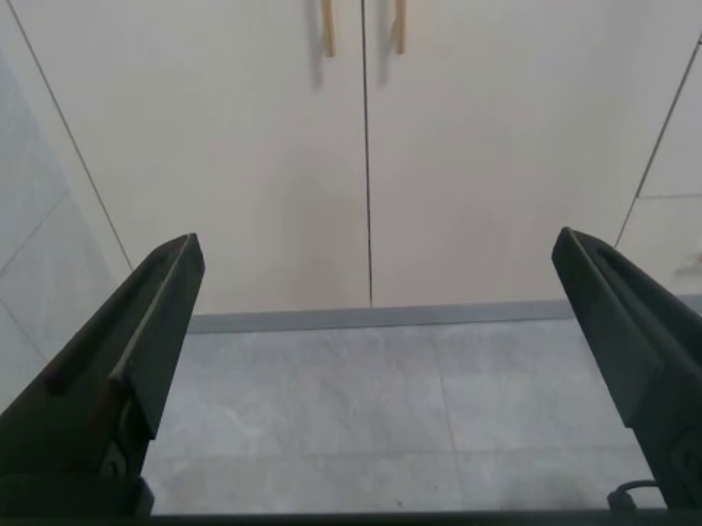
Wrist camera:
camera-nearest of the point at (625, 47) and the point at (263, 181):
the point at (625, 47)
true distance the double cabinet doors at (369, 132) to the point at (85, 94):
34 centimeters
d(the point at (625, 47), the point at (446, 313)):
53 centimeters
